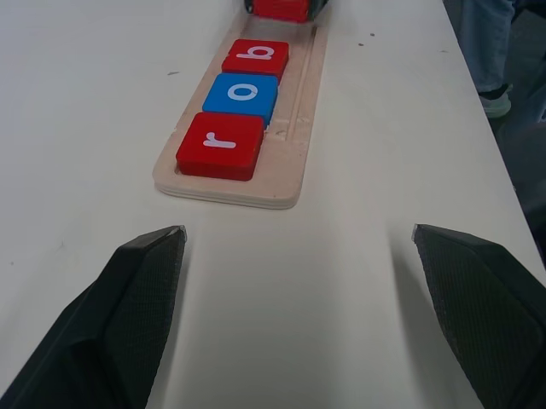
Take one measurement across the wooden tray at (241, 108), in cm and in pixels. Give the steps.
Actual span ≈ 5.9 cm
Edges: (191, 100), (312, 121)
Span in pixels = √((312 − 191)² + (121 − 100)²) = 123 px
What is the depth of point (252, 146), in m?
0.13
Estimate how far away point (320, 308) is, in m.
0.10
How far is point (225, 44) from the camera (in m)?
0.19
